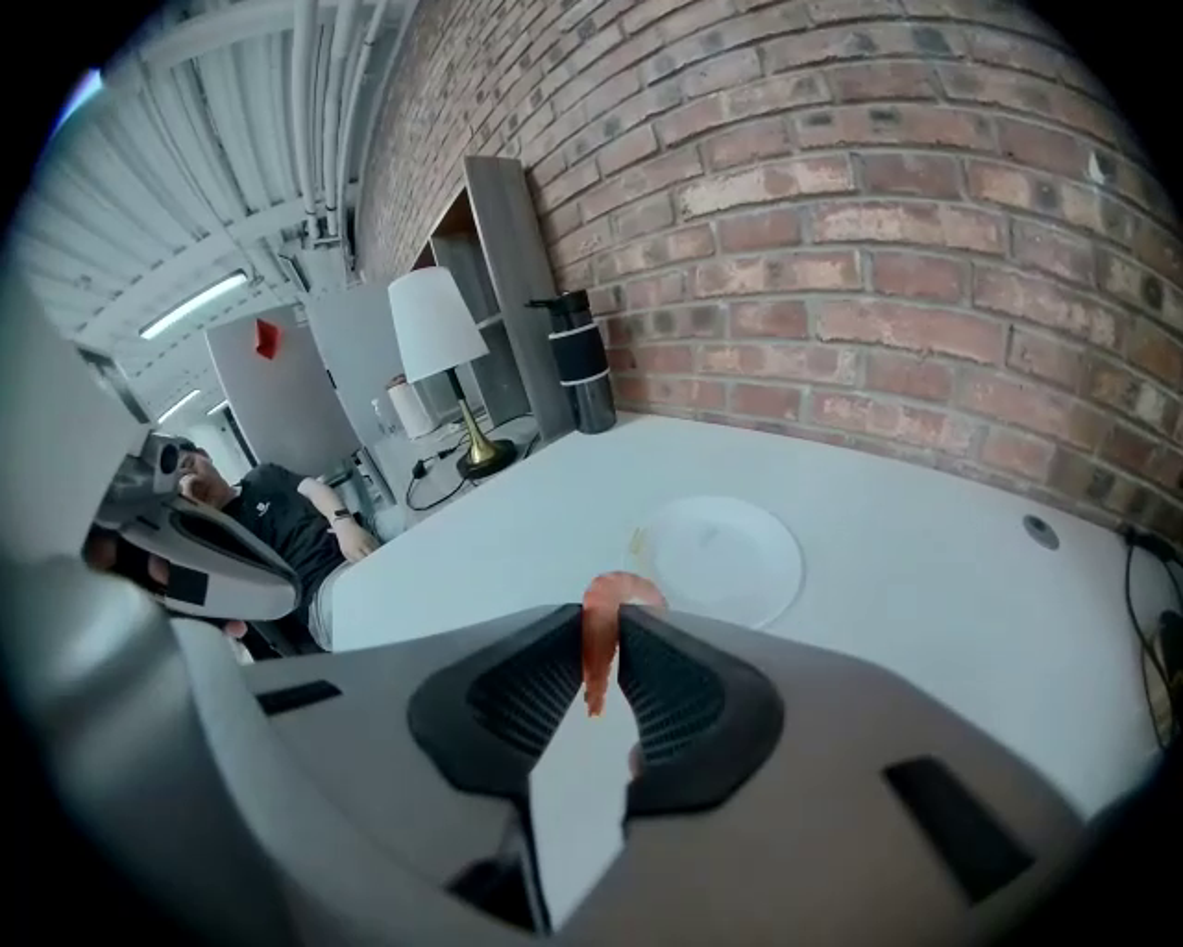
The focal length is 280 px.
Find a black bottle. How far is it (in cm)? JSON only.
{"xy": [577, 343], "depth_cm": 43.1}
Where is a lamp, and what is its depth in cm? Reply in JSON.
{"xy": [437, 333], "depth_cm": 39.0}
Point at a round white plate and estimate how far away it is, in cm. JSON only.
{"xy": [721, 557], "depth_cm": 22.6}
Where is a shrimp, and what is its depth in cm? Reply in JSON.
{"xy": [610, 590], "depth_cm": 12.0}
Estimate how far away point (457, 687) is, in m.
0.046
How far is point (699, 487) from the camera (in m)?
0.323
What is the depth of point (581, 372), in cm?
45.6
